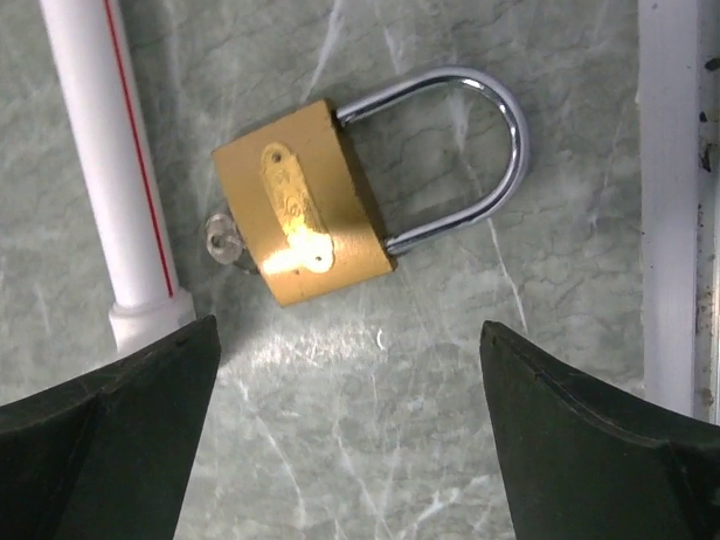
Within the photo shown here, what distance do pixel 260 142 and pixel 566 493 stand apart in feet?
0.485

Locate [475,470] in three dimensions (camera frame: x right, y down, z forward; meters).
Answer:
(0.050, 0.087, 0.219)

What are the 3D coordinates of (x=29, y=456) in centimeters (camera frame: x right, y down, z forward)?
(-4.4, 2.5, 6.7)

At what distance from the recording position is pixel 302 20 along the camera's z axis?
181 mm

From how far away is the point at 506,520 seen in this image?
0.223 m

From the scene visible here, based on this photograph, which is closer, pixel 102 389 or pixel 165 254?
pixel 102 389

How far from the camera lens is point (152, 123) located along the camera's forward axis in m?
0.210

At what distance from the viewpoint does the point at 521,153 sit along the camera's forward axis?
173mm

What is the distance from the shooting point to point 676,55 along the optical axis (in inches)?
6.13

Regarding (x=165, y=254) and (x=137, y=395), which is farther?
(x=165, y=254)

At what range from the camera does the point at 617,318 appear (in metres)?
0.183

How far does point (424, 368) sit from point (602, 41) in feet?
0.442

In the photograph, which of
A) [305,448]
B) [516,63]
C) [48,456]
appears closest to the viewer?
[48,456]

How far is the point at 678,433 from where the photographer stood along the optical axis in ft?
0.223

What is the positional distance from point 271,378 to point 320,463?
48mm

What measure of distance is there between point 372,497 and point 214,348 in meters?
0.133

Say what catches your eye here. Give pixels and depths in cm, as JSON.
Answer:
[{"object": "tabletop", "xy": [388, 433], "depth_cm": 22.5}]

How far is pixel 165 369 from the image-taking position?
110 mm
